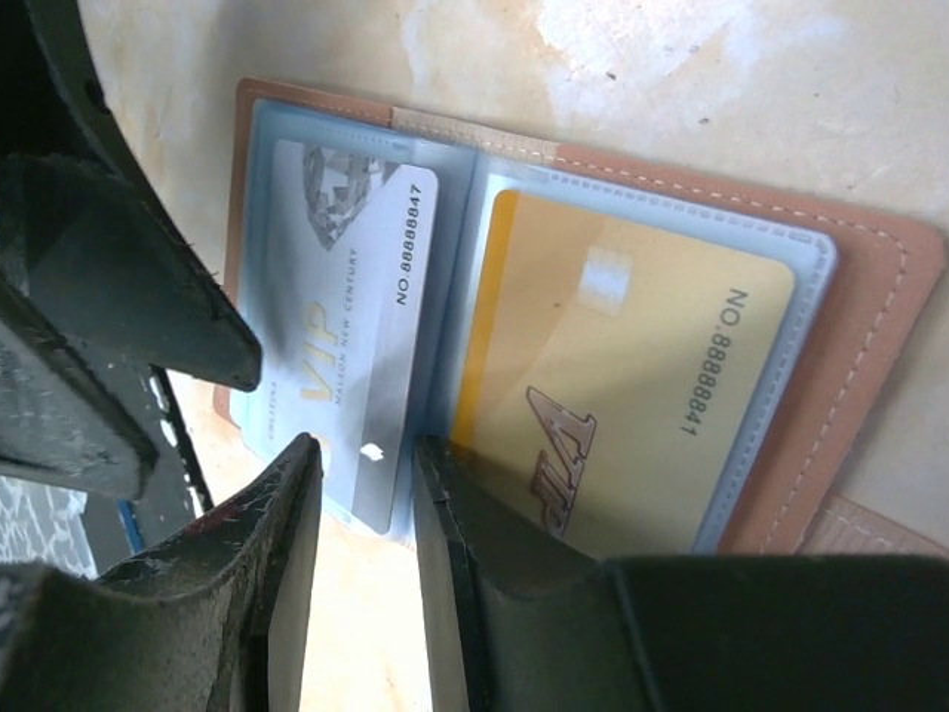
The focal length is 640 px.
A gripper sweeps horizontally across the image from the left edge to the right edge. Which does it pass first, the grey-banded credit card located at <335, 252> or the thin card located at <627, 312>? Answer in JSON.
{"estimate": "the grey-banded credit card"}
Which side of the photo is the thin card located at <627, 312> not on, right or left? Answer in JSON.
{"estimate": "left"}
